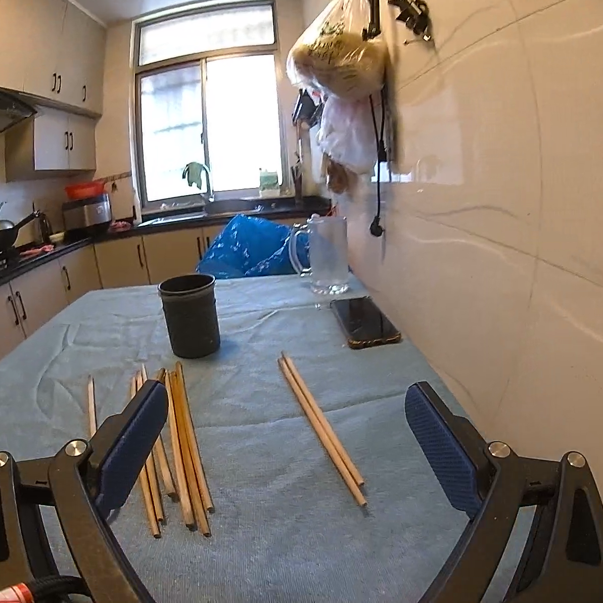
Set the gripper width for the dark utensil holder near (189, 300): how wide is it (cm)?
7.3
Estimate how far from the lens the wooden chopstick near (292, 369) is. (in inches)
14.9
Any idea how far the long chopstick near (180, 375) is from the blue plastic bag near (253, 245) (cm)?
70.4
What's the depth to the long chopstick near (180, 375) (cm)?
37.2
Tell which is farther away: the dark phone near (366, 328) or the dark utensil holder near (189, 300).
dark phone
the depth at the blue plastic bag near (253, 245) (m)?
1.023
